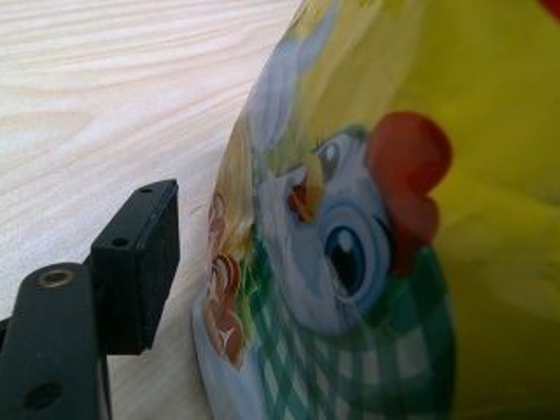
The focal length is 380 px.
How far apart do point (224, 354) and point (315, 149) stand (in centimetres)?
5.6

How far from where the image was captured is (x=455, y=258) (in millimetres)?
43

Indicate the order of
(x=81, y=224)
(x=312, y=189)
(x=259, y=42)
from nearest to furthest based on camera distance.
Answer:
1. (x=312, y=189)
2. (x=81, y=224)
3. (x=259, y=42)

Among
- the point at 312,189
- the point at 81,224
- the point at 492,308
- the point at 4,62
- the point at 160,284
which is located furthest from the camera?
the point at 4,62

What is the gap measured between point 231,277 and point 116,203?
0.215 feet

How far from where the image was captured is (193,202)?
0.149 m

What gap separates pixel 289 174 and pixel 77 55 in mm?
151

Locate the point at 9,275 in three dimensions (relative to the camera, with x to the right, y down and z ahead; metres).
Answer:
(-0.079, 0.019, 0.104)

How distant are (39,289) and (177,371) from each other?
0.192ft

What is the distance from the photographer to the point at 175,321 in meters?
0.119

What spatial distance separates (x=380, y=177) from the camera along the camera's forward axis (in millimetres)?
50

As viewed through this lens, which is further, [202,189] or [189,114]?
[189,114]

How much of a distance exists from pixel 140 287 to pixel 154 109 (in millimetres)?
117

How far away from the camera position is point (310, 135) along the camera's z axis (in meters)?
0.063

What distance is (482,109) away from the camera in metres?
0.042

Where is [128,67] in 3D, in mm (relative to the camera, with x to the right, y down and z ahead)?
(-73, -68, 177)

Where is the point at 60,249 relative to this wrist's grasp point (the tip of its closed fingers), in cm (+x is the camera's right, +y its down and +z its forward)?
(-7.1, 1.0, 0.3)

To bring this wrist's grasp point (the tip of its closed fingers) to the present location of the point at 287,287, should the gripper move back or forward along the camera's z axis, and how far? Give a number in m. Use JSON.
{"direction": "back", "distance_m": 0.042}

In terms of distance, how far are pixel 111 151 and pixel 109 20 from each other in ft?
0.301

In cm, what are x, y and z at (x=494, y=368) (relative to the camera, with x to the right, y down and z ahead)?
(2.3, 1.7, 4.2)

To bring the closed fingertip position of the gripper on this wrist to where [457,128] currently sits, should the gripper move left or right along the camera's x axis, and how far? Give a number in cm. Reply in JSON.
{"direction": "right", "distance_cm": 1.8}

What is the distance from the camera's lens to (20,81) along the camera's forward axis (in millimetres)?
145

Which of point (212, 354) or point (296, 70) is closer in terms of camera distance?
point (296, 70)

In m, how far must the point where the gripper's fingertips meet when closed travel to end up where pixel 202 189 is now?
0.055

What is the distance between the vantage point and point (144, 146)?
154 millimetres

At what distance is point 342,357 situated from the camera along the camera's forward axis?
58 mm

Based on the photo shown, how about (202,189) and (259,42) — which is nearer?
(202,189)
